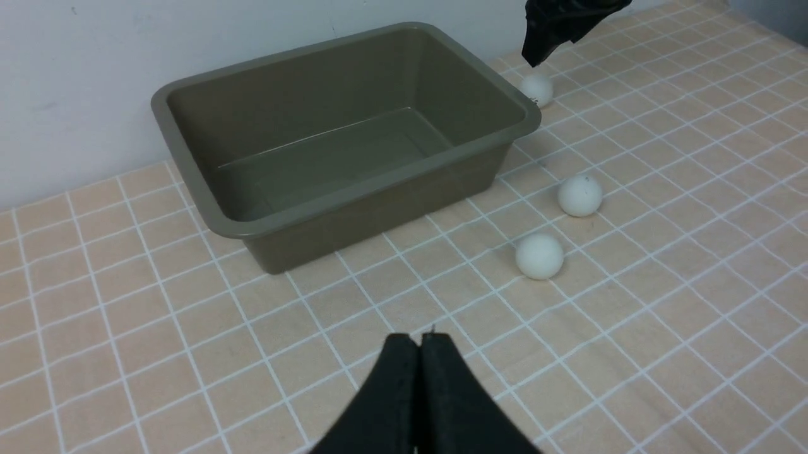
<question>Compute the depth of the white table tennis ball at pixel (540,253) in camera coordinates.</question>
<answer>Looks like 48.1 centimeters.</answer>
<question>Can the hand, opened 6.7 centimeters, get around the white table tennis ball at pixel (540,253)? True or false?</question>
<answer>true</answer>
